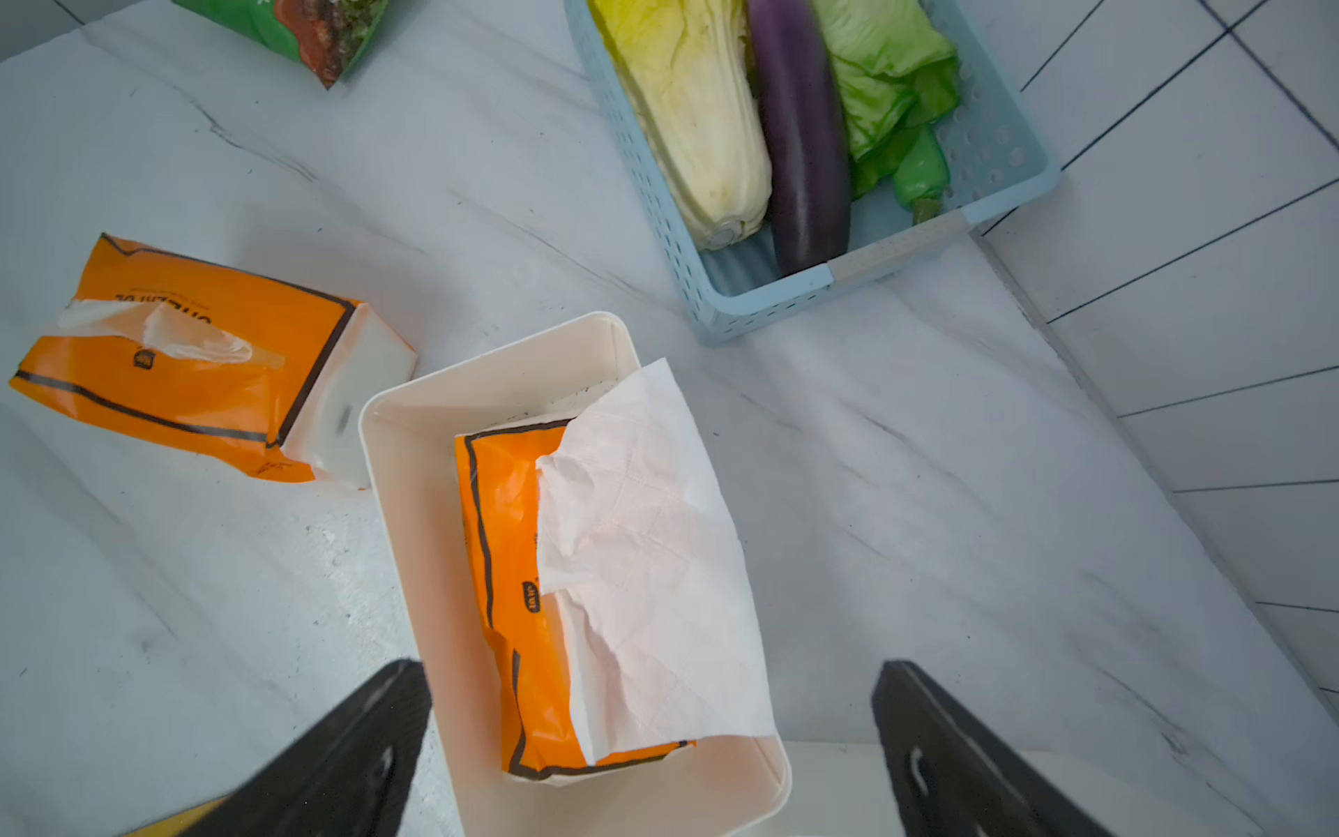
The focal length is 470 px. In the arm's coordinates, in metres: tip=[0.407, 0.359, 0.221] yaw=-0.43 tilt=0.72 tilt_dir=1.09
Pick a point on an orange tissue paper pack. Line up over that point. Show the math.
Orange tissue paper pack: at (508, 566)
Where the gripper would land: (642, 615)
Error right in the picture ≈ -0.062 m
Error up in the picture ≈ 0.017 m
Picture right, in the arm's axes = (cos(yaw), sin(yaw)) = (cos(-0.43), sin(-0.43)) = (0.909, -0.417)
Picture up, in the arm's axes = (-sin(yaw), cos(yaw)) = (0.417, 0.909)
Move = error right × picture right + error up × picture up = -0.062 × (0.909, -0.417) + 0.017 × (0.417, 0.909) = (-0.049, 0.041) m
New position = tip + move = (0.407, 0.359) + (-0.049, 0.041) = (0.358, 0.400) m
Distance to move = √((-0.049)² + 0.041²) = 0.064 m
Already lined up (within 0.02 m)? 0.064 ≥ 0.02, so no
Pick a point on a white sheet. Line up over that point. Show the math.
White sheet: at (644, 552)
Where the gripper would land: (642, 615)
Error right in the picture ≈ 0.000 m
Error up in the picture ≈ 0.023 m
Picture right, in the arm's axes = (cos(yaw), sin(yaw)) = (cos(-0.43), sin(-0.43)) = (0.909, -0.417)
Picture up, in the arm's axes = (-sin(yaw), cos(yaw)) = (0.417, 0.909)
Move = error right × picture right + error up × picture up = 0.000 × (0.909, -0.417) + 0.023 × (0.417, 0.909) = (0.010, 0.021) m
New position = tip + move = (0.407, 0.359) + (0.010, 0.021) = (0.417, 0.380) m
Distance to move = √(0.010² + 0.021²) = 0.023 m
Already lined up (within 0.02 m)? 0.023 ≥ 0.02, so no
